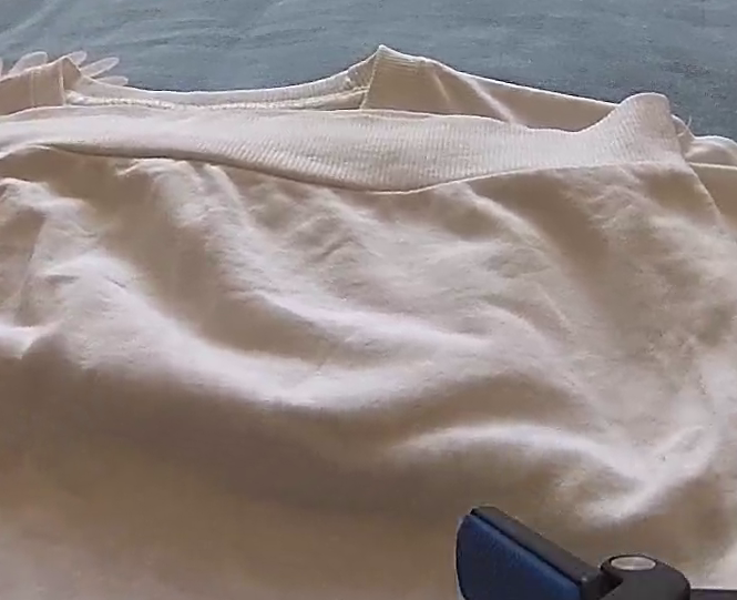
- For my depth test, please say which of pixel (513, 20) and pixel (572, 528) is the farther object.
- Pixel (513, 20)
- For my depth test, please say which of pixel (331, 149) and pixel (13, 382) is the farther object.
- Pixel (331, 149)
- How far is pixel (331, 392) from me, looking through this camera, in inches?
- Approx. 8 in
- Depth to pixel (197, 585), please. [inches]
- Approx. 7 in
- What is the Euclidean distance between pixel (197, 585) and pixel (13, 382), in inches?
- Approx. 3 in
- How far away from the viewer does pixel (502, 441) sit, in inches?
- Approx. 7 in
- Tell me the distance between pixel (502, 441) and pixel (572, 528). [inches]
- Approx. 1 in
